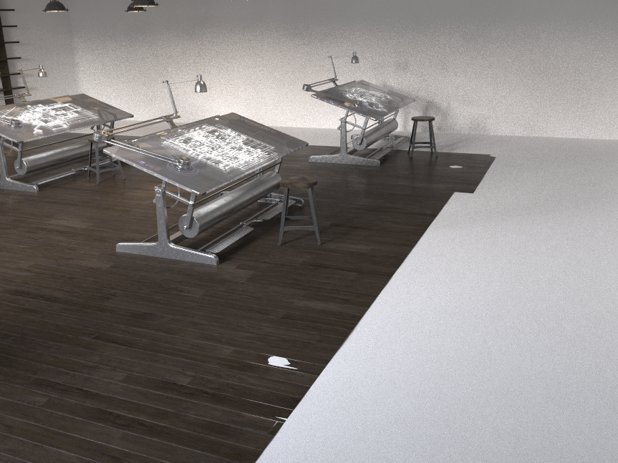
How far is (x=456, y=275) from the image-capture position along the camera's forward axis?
4675mm

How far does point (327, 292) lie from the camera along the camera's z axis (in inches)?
175

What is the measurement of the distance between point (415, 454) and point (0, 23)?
10927 mm

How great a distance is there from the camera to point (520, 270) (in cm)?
472

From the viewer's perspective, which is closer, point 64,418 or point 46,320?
point 64,418

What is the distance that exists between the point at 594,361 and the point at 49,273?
152 inches

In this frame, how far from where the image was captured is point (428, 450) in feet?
9.24

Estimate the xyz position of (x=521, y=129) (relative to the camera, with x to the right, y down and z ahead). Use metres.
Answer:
(3.30, -1.58, 9.85)

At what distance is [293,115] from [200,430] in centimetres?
880

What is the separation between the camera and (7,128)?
7.20 meters

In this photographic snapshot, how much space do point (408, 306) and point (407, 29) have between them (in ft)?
22.9

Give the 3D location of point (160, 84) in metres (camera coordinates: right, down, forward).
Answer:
(-2.88, -2.84, 12.14)

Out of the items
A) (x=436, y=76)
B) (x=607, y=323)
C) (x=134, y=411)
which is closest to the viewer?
(x=134, y=411)

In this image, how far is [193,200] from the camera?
16.2 ft

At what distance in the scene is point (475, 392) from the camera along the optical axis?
10.6ft

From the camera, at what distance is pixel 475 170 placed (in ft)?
25.5

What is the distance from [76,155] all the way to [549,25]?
273 inches

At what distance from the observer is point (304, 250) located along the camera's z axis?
524 centimetres

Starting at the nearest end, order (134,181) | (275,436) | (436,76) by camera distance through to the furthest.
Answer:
(275,436), (134,181), (436,76)

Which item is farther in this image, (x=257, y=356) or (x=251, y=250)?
(x=251, y=250)

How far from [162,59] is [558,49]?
276 inches

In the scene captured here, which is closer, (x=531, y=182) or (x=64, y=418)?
(x=64, y=418)

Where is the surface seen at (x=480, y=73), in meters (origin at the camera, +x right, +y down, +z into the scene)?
(2.67, -2.46, 9.82)
